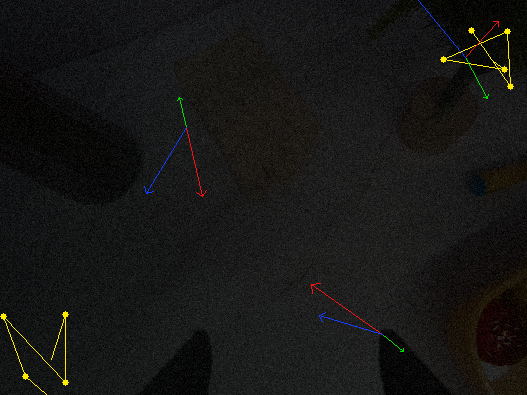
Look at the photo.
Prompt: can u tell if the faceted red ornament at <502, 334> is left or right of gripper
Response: Right.

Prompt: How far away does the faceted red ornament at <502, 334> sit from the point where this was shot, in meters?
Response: ~0.230 metres.

